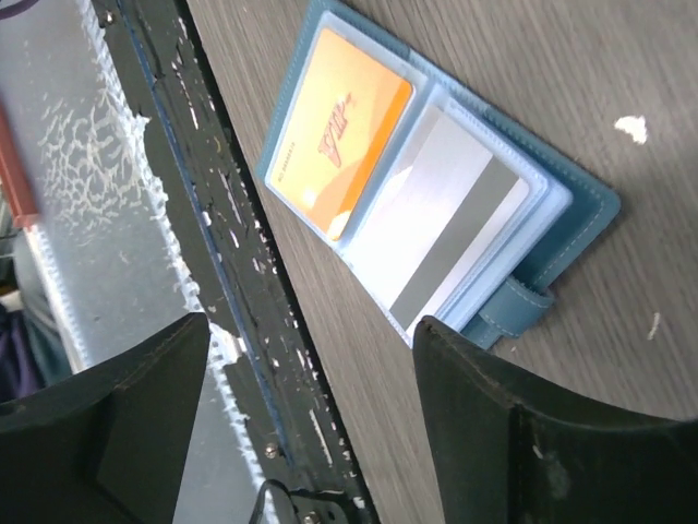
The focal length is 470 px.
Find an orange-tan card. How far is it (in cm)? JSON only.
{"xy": [352, 93], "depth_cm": 20.6}
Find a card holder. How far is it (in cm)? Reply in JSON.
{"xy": [517, 305], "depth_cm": 17.2}
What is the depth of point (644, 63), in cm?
14.0
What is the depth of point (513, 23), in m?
0.163
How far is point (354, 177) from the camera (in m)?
0.218
